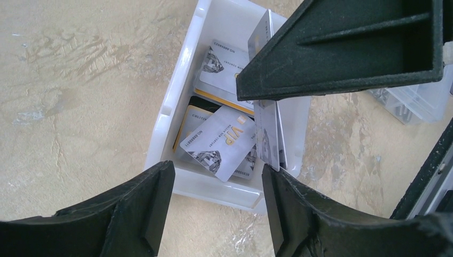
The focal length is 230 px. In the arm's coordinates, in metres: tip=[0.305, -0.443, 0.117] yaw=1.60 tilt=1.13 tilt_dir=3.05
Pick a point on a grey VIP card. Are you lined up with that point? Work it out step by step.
Grey VIP card: pixel (219, 143)
Going straight down, the gripper lands at: (204, 175)
Offset right in the image ≈ 0.015 m
Offset up in the image ≈ 0.032 m
Image right, in the arm's axes = (cos(yaw), sin(yaw)) = (cos(1.60), sin(1.60)) = (-0.029, 1.000)
Image up, in the arm's axes = (-sin(yaw), cos(yaw)) = (-1.000, -0.029)
Move = offset right × image right + offset up × image up = 0.015 × (-0.029, 1.000) + 0.032 × (-1.000, -0.029) = (-0.032, 0.014) m
New position = tip + move = (0.305, -0.443) + (-0.032, 0.014) = (0.273, -0.429) m
Length of the move = √((-0.032)² + 0.014²) = 0.035 m
Lined up (within 0.02 m)? 0.035 ≥ 0.02, so no
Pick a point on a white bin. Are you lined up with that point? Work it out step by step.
White bin: pixel (225, 19)
Going straight down, the gripper lands at: (204, 175)
Offset right in the image ≈ 0.011 m
Offset up in the image ≈ 0.147 m
Image right, in the arm's axes = (cos(yaw), sin(yaw)) = (cos(1.60), sin(1.60)) = (-0.029, 1.000)
Image up, in the arm's axes = (-sin(yaw), cos(yaw)) = (-1.000, -0.029)
Move = offset right × image right + offset up × image up = 0.011 × (-0.029, 1.000) + 0.147 × (-1.000, -0.029) = (-0.147, 0.007) m
New position = tip + move = (0.305, -0.443) + (-0.147, 0.007) = (0.158, -0.436) m
Length of the move = √((-0.147)² + 0.007²) = 0.147 m
Lined up (within 0.02 m)? 0.147 ≥ 0.02, so no
